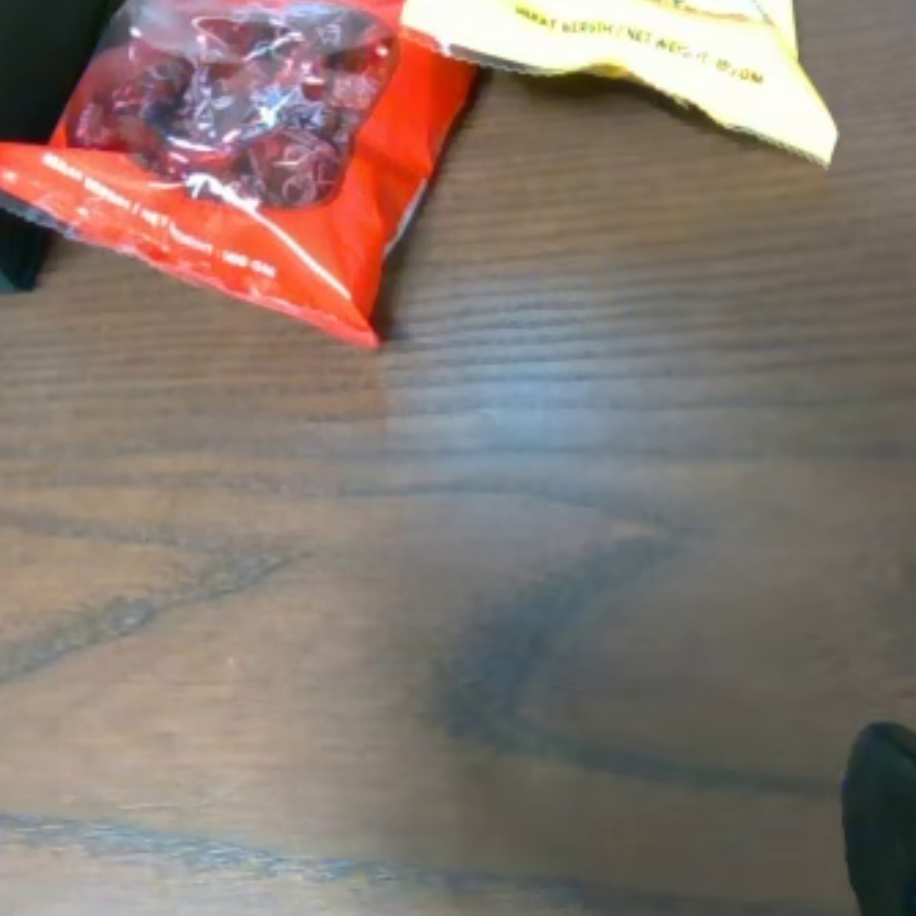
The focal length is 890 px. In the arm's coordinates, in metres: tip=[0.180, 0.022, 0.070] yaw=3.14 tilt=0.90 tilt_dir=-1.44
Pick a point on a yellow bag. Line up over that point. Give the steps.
Yellow bag: at (697, 37)
Where the gripper would land: (474, 847)
Error right in the image ≈ 0.061 m
Error up in the image ≈ 0.175 m
Image right, in the arm's axes = (cos(yaw), sin(yaw)) = (cos(3.14), sin(3.14)) = (-1.000, 0.002)
Image up, in the arm's axes = (-sin(yaw), cos(yaw)) = (-0.002, -1.000)
Move = error right * image right + error up * image up = 0.061 * (-1.000, 0.002) + 0.175 * (-0.002, -1.000) = (-0.061, -0.175) m
Goal = tip + move = (0.180, 0.022) + (-0.061, -0.175) = (0.119, -0.153) m
Length of the move = sqrt((-0.061)^2 + (-0.175)^2) = 0.185 m
Lined up to begin with (within 0.02 m)? 0.185 >= 0.02, so no
